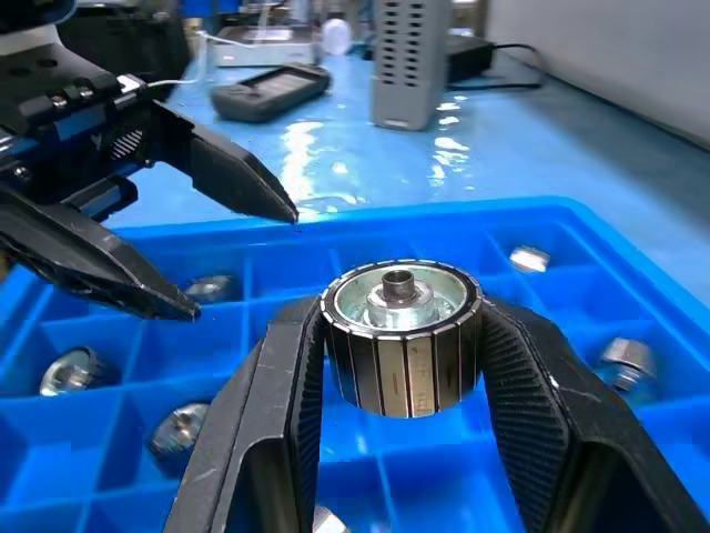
More than 3 inches wide: is that true of the metal roller at column 403, row 332? (Y/N) -> N.
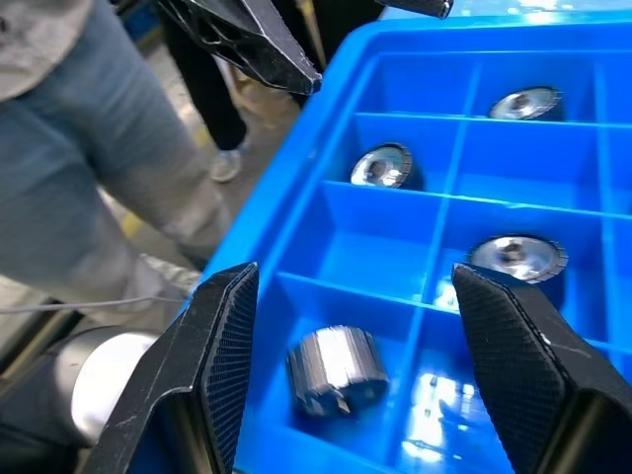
More than 3 inches wide: is that true of the roller at column 337, row 369? (Y/N) -> N.
